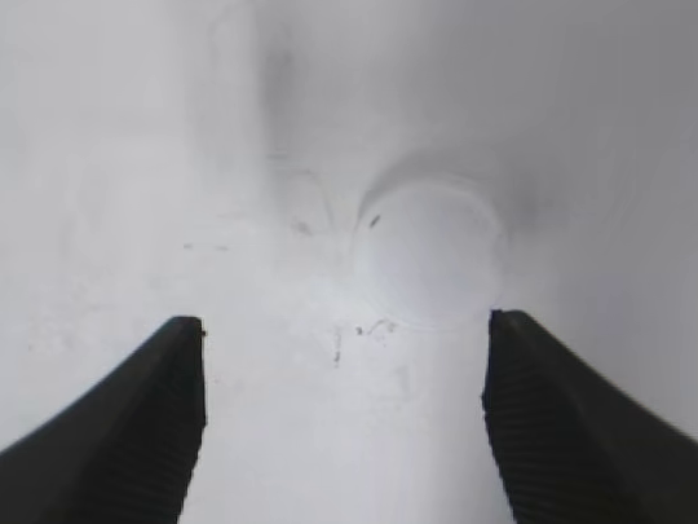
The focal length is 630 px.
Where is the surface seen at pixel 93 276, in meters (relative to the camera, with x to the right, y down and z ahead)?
(-0.072, 0.004, 0.181)

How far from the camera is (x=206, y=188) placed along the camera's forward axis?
0.164m

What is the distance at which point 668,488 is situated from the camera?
0.224 ft

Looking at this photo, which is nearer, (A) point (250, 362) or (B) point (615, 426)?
(B) point (615, 426)

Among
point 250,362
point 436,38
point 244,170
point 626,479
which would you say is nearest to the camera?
point 626,479

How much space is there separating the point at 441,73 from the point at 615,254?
6.0 centimetres

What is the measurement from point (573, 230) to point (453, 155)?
3.4 centimetres

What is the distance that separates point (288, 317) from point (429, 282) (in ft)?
0.136

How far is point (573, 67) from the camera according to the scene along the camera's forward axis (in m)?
0.137

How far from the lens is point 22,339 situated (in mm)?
195

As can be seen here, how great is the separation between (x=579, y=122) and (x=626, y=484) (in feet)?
0.307

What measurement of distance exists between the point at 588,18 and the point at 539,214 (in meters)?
0.045

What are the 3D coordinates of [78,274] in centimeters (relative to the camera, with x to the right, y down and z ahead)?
(-7.7, 0.4, 18.2)

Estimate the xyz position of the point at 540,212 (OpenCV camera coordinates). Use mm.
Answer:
(46, -12, 152)

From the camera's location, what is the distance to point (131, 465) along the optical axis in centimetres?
8.6

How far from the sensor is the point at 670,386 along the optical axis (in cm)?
16.4

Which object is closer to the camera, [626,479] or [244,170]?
[626,479]

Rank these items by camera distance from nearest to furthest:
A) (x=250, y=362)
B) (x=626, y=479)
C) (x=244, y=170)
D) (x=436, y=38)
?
1. (x=626, y=479)
2. (x=436, y=38)
3. (x=244, y=170)
4. (x=250, y=362)

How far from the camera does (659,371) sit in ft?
0.533

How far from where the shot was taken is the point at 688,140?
0.139 meters

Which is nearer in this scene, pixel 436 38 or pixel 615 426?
pixel 615 426

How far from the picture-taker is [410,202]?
15.5cm

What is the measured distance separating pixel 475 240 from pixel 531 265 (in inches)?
0.62
